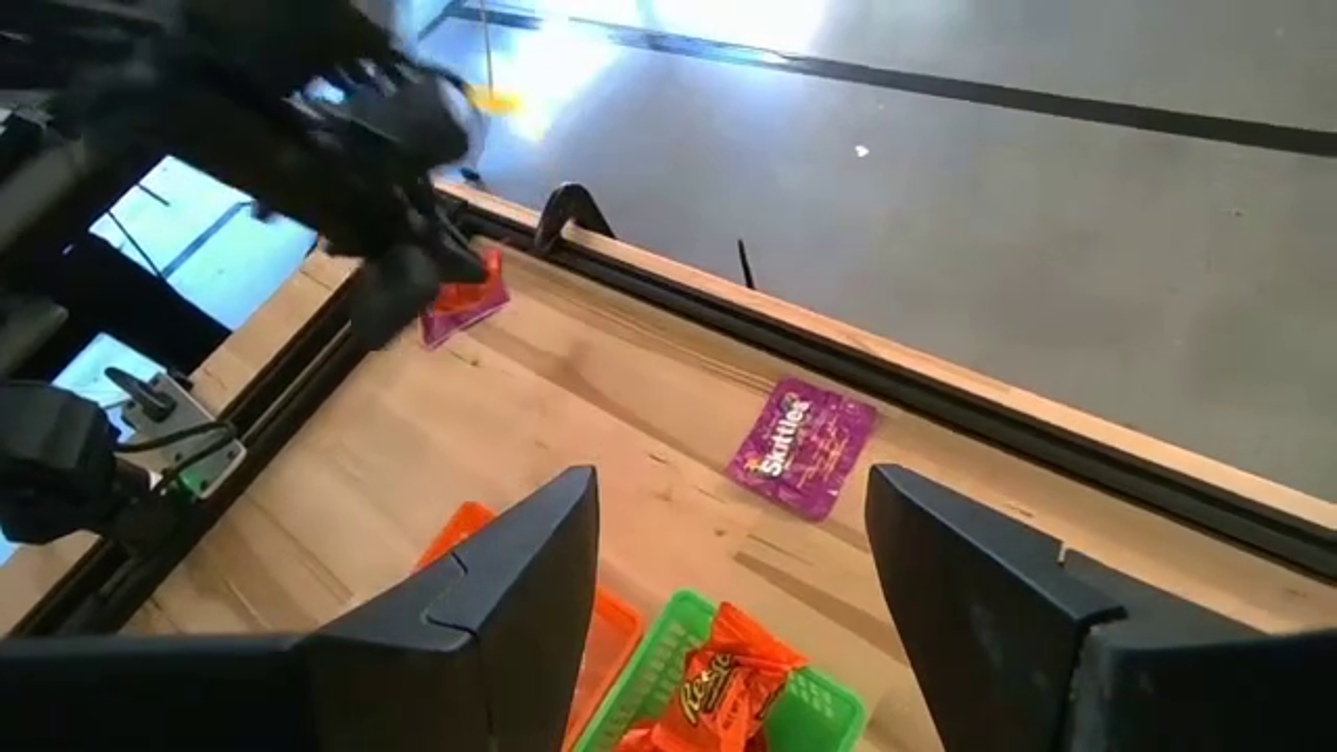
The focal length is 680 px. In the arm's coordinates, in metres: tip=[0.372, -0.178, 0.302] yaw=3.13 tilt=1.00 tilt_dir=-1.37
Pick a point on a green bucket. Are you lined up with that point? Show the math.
Green bucket: pixel (815, 721)
Where the gripper would land, going straight down: (890, 736)
Offset right in the image ≈ -0.034 m
Offset up in the image ≈ 0.005 m
Image right, in the arm's axes = (cos(yaw), sin(yaw)) = (cos(3.13), sin(3.13)) = (-1.000, 0.012)
Image up, in the arm's axes = (-sin(yaw), cos(yaw)) = (-0.012, -1.000)
Move = offset right × image right + offset up × image up = -0.034 × (-1.000, 0.012) + 0.005 × (-0.012, -1.000) = (0.034, -0.005) m
Goal = tip + move = (0.372, -0.178) + (0.034, -0.005) = (0.406, -0.183) m
Length of the move = √(0.034² + (-0.005)²) = 0.034 m
Lined up (within 0.02 m)? 0.034 ≥ 0.02, so no
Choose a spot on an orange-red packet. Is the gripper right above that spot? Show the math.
Orange-red packet: pixel (740, 667)
Where the gripper would land, going straight down: (890, 736)
Offset right in the image ≈ -0.063 m
Offset up in the image ≈ 0.026 m
Image right, in the arm's axes = (cos(yaw), sin(yaw)) = (cos(3.13), sin(3.13)) = (-1.000, 0.012)
Image up, in the arm's axes = (-sin(yaw), cos(yaw)) = (-0.012, -1.000)
Move = offset right × image right + offset up × image up = -0.063 × (-1.000, 0.012) + 0.026 × (-0.012, -1.000) = (0.063, -0.027) m
Goal = tip + move = (0.372, -0.178) + (0.063, -0.027) = (0.435, -0.205) m
Length of the move = √(0.063² + (-0.027)²) = 0.069 m
Lined up (within 0.02 m)? 0.069 ≥ 0.02, so no
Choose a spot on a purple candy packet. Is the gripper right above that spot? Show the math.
Purple candy packet: pixel (796, 456)
Where the gripper would land, going straight down: (890, 736)
Offset right in the image ≈ -0.032 m
Offset up in the image ≈ 0.164 m
Image right, in the arm's axes = (cos(yaw), sin(yaw)) = (cos(3.13), sin(3.13)) = (-1.000, 0.012)
Image up, in the arm's axes = (-sin(yaw), cos(yaw)) = (-0.012, -1.000)
Move = offset right × image right + offset up × image up = -0.032 × (-1.000, 0.012) + 0.164 × (-0.012, -1.000) = (0.030, -0.164) m
Goal = tip + move = (0.372, -0.178) + (0.030, -0.164) = (0.402, -0.342) m
Length of the move = √(0.030² + (-0.164)²) = 0.167 m
Lined up (within 0.02 m)? 0.167 ≥ 0.02, so no
